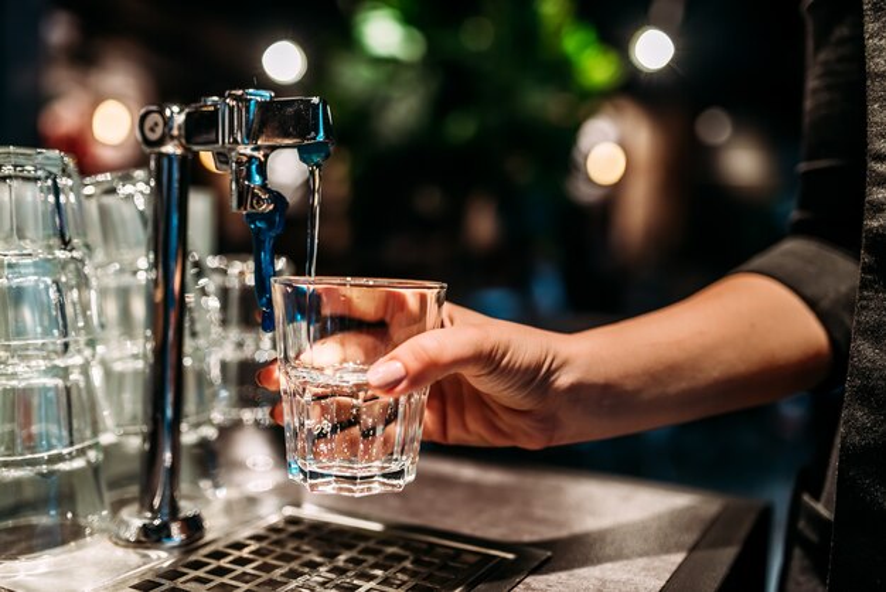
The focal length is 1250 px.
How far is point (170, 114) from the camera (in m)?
0.676
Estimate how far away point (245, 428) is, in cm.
96.7
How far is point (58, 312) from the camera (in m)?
0.667
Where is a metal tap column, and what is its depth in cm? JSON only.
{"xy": [166, 349], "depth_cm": 69.7}
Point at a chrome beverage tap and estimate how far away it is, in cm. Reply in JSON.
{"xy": [262, 208], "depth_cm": 64.9}
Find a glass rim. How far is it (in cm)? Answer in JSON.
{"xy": [357, 282], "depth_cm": 59.9}
